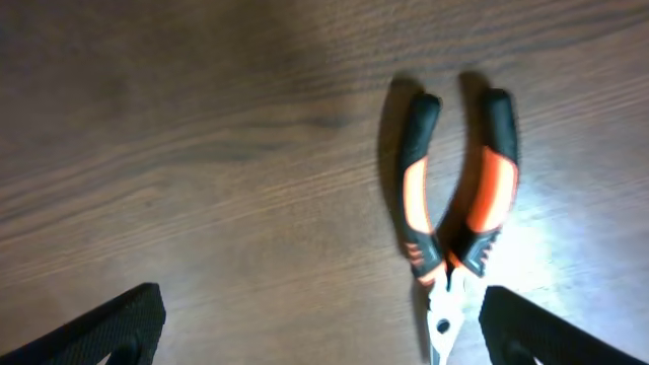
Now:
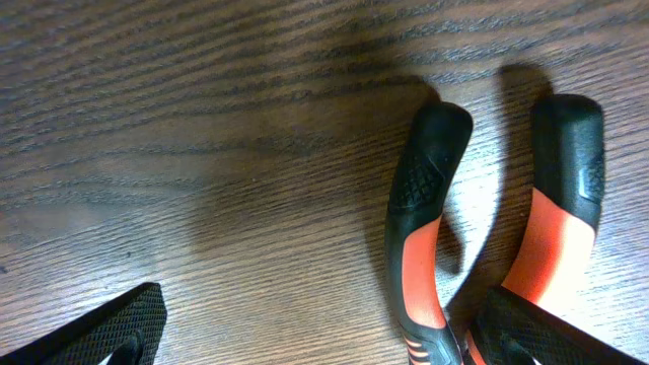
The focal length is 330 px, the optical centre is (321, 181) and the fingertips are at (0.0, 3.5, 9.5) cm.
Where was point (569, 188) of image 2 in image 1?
[499, 141]
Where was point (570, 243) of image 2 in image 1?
[502, 176]
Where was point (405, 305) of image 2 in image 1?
[406, 218]
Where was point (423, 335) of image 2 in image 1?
[418, 238]
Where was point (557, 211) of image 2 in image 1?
[495, 157]
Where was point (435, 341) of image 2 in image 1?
[426, 242]
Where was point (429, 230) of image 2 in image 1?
[420, 164]
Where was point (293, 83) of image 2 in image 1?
[336, 85]
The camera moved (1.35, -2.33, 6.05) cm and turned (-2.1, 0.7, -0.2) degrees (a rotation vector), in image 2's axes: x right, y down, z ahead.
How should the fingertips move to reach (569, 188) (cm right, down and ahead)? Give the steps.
In image 1: (499, 141)
Lens distortion: small
With the camera's turn undone = (499, 141) rotated by (2.1, -0.7, 0.2) degrees = (495, 130)
Parallax in x = 495 - 569 = -74 px
Pixels from centre = 495 - 321 = 174 px
Depth = (focal length * move right - pixels from centre * move ahead) / parallax = (330 * 1.35 - 174 * 6.05) / (-74) = (445.5 - 1052.7) / (-74) = -607.2 / (-74) = 8.2 cm
Right of the camera = (x - centre x) * depth / focal length = (569 - 321) * 8.2 / 330 = 6.2 cm
Down from the camera = (y - centre y) * depth / focal length = (188 - 181) * 8.2 / 330 = 0.2 cm
Offset = (right, down, depth) - fingertips = (6.2, 0.2, 8.2) - (0.0, 3.5, 9.5) = (6.2, -3.3, -1.3) cm
Would closing now pinch that exact spot? no
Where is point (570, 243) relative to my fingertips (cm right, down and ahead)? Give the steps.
In image 1: (502, 176)
Lens distortion: small
With the camera's turn undone = (502, 176) rotated by (2.1, -0.7, 0.2) degrees = (497, 165)
Parallax in y = 165 - 243 = -78 px
Pixels from centre = 165 - 181 = -16 px
Depth = (focal length * move down - pixels from centre * move ahead) / parallax = (330 * (-2.33) - (-16) * 6.05) / (-78) = (-768.9 - (-96.8)) / (-78) = -672.1 / (-78) = 8.6 cm
Right of the camera = (x - centre x) * depth / focal length = (570 - 321) * 8.6 / 330 = 6.5 cm
Down from the camera = (y - centre y) * depth / focal length = (243 - 181) * 8.6 / 330 = 1.6 cm
Offset = (right, down, depth) - fingertips = (6.5, 1.6, 8.6) - (0.0, 3.5, 9.5) = (6.5, -1.9, -0.9) cm
Would closing now pinch that exact spot? no
